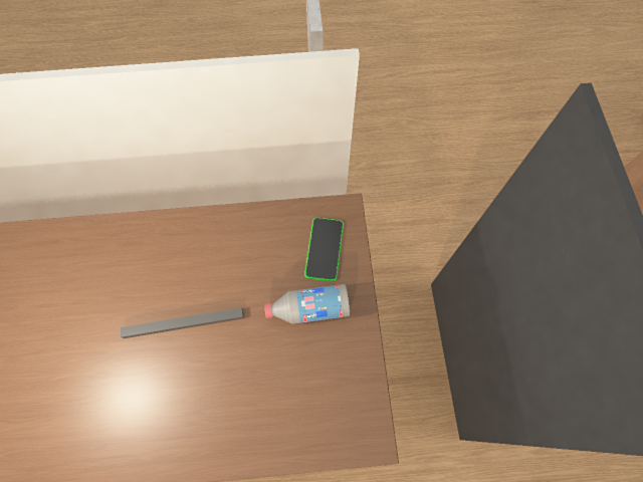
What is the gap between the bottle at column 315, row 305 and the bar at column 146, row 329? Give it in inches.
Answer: 2
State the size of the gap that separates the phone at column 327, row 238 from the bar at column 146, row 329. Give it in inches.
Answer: 6
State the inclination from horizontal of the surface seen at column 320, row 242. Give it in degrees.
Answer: 0
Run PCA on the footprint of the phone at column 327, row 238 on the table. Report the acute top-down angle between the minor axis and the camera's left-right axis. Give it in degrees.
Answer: 8
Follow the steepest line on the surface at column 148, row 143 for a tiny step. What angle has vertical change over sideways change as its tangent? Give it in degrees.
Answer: 90
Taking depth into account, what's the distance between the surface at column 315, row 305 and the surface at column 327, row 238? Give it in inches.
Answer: 7
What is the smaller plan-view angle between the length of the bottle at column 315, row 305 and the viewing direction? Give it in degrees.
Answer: 83
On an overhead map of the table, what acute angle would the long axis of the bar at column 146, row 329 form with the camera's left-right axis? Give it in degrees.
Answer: 10
